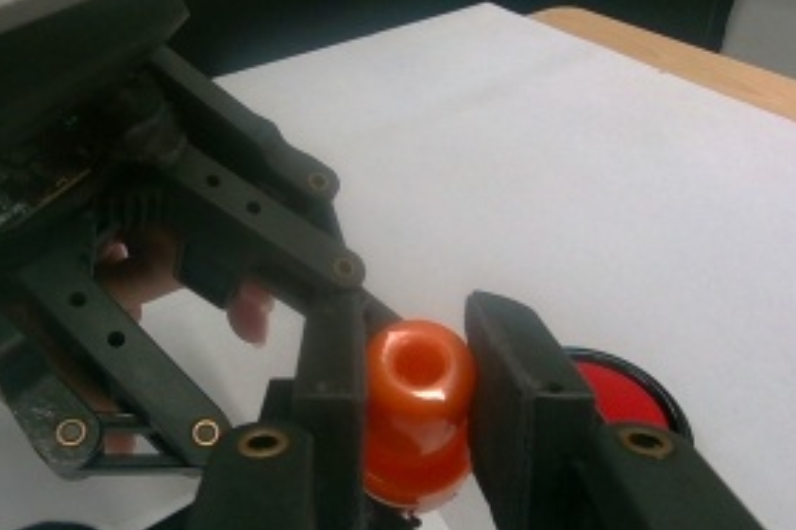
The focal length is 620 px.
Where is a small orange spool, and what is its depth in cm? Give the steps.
Position in the image: (417, 358)
Edge pixels: (417, 511), (423, 321)
Size in the image = √((423 − 417)² + (511 − 321)²) = 190 px
Physical size ≈ 3.1 cm
Depth = focal length × physical size ÷ size in the image = 620 × 3.1 ÷ 190 = 10.1 cm
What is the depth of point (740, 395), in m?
0.224
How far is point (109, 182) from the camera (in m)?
0.121
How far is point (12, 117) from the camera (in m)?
0.087
